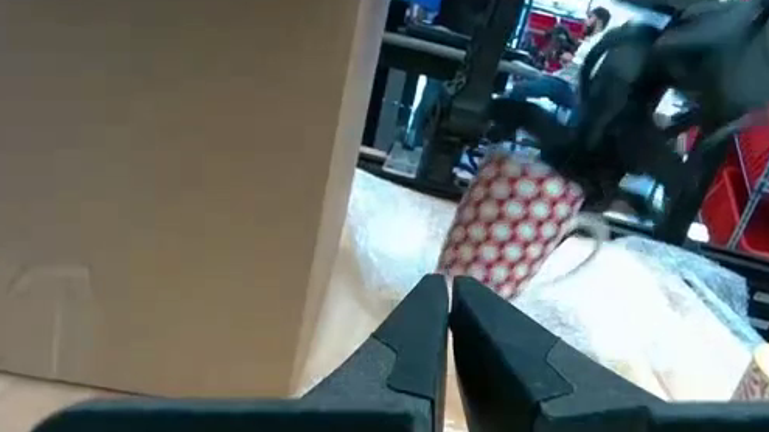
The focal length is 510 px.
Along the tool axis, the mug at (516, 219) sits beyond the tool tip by 25.2 centimetres.
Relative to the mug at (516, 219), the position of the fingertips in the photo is lower.
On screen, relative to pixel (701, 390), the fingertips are higher.
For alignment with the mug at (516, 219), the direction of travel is right.
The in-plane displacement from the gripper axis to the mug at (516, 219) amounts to 6.9 centimetres to the right and 7.8 centimetres down.
